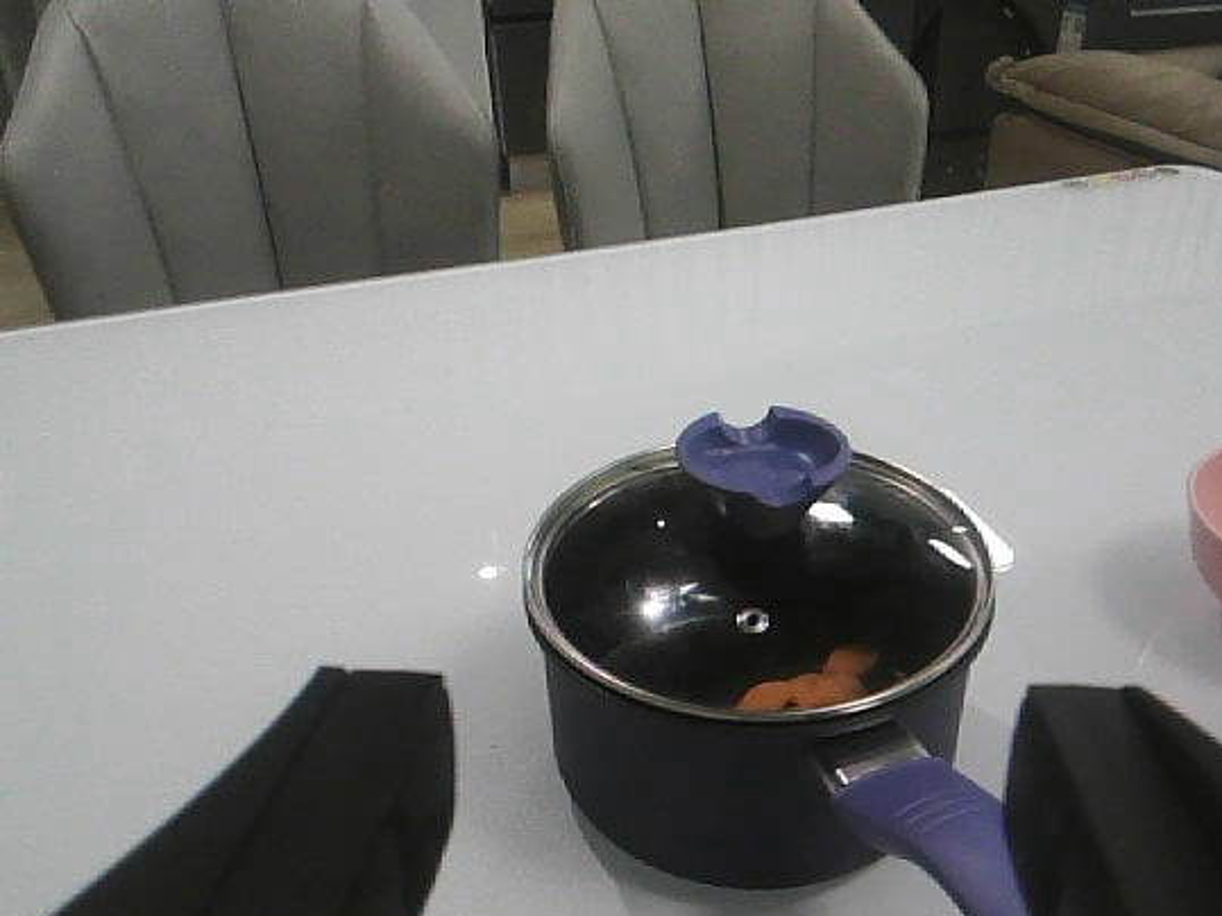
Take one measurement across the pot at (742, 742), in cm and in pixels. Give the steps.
Real span ≈ 14.7 cm
Edges: (558, 765), (962, 706)
Span in the image = √((962 - 558)² + (765 - 706)²) = 408 px
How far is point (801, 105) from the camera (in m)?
1.377
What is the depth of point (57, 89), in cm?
107.9
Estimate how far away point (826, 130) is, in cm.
137.9
